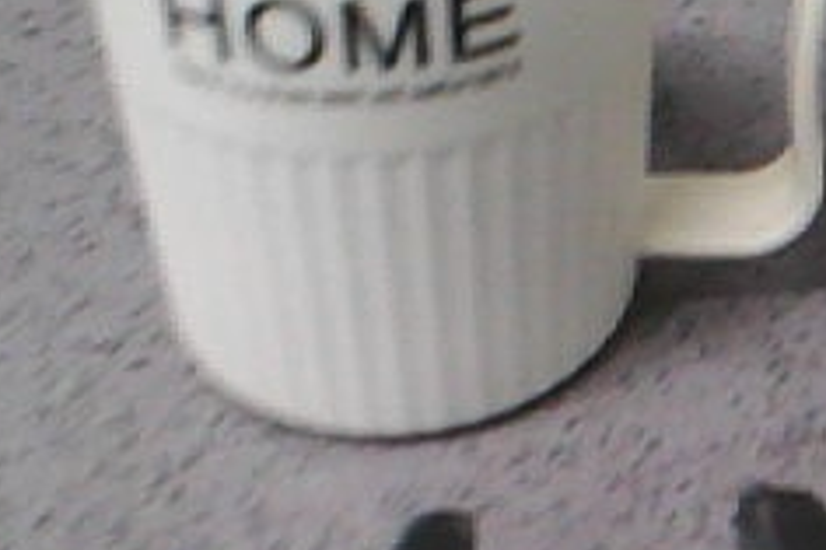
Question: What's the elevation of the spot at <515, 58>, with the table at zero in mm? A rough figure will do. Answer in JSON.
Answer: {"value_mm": 67}

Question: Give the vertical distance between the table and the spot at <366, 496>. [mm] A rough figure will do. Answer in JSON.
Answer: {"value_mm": 0}

